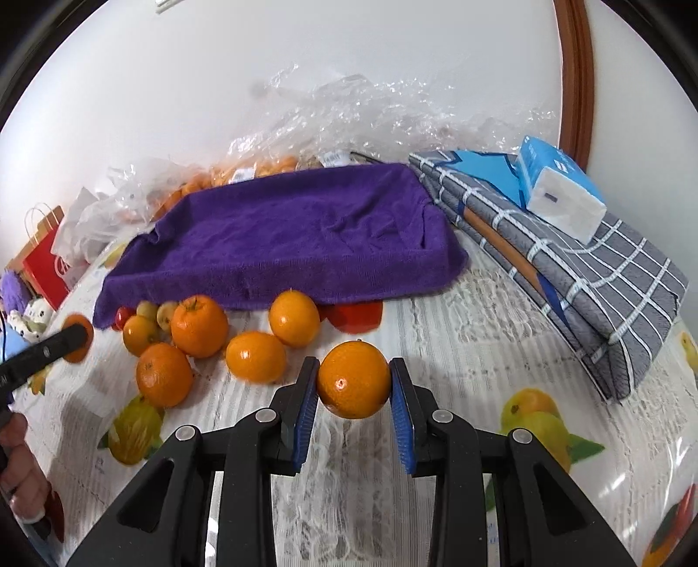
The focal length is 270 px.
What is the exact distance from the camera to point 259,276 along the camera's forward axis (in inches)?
7.00

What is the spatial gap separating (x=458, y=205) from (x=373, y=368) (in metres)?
0.198

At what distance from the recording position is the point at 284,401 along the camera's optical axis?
0.286ft

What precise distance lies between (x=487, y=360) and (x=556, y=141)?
564 mm

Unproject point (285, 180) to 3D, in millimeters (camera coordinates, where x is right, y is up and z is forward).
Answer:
(-93, 156, 328)

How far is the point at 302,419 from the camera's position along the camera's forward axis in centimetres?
7.8

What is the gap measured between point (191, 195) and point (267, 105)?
0.221m

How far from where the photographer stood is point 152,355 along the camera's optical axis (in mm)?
131

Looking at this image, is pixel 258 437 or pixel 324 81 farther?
pixel 324 81

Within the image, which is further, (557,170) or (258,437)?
(557,170)

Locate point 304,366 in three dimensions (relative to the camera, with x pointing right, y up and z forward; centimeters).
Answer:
(-2.1, -3.0, 11.0)

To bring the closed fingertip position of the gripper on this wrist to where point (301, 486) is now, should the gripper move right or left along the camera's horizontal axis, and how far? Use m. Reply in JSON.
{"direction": "left", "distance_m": 0.027}

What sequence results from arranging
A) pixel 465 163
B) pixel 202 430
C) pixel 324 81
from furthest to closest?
pixel 324 81 > pixel 465 163 > pixel 202 430

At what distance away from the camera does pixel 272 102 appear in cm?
37.9

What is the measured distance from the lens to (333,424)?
0.422 feet

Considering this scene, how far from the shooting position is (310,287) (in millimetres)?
181

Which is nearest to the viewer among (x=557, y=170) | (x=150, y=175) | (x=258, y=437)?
(x=258, y=437)

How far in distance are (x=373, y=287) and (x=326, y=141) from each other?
320mm

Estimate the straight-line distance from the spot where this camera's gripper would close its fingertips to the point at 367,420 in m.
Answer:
0.029

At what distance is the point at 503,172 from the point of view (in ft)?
0.930

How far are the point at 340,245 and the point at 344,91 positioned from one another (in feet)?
1.113

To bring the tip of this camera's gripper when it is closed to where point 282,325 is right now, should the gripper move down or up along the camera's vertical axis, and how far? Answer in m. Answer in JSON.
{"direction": "up", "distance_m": 0.019}

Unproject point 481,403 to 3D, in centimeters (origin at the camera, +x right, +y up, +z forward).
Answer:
(6.9, -5.8, 12.7)

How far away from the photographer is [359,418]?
0.333 ft

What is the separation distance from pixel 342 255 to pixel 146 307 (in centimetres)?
17.4

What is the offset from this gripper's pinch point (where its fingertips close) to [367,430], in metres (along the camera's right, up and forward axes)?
(0.005, -0.032, -0.004)

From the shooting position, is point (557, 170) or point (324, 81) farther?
point (324, 81)
